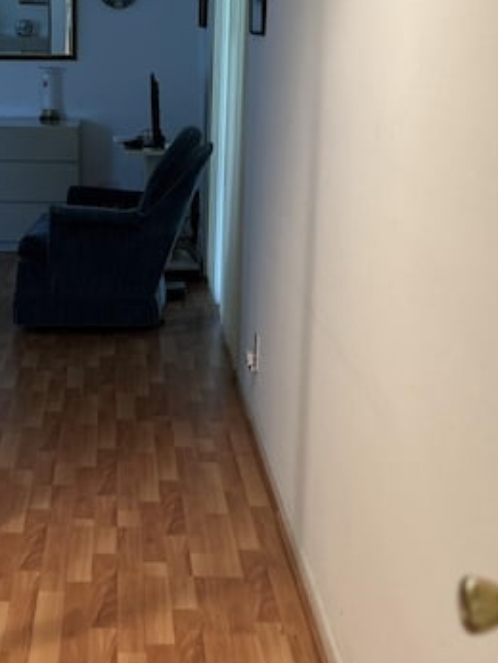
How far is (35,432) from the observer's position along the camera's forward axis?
13.8ft

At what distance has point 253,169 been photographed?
4.41 meters

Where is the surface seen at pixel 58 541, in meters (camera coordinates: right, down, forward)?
(-0.54, 0.59, 3.36)

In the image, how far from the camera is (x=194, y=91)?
7766mm

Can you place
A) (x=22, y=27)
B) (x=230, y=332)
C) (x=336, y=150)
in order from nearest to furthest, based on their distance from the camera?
1. (x=336, y=150)
2. (x=230, y=332)
3. (x=22, y=27)

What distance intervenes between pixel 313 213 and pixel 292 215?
36 cm

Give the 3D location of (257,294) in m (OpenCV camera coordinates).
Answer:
(0.03, -0.13, 4.27)

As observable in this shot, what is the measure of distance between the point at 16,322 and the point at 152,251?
0.73m

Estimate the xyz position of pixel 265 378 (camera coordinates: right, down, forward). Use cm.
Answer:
(5, 16, 405)

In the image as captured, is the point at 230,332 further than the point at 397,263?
Yes

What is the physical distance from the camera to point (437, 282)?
6.26 ft

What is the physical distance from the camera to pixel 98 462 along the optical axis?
3967mm

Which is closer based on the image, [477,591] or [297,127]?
[477,591]

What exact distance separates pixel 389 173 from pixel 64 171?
531 cm

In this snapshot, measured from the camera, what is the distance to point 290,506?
11.3 feet

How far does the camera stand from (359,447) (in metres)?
2.51

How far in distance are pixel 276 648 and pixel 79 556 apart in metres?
0.68

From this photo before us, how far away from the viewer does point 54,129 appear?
7.27 m

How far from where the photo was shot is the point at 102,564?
3.24 metres

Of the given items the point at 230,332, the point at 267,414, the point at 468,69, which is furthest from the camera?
the point at 230,332

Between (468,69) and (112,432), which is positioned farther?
(112,432)

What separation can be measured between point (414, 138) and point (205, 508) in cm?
185

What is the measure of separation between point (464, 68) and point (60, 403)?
3.02 m
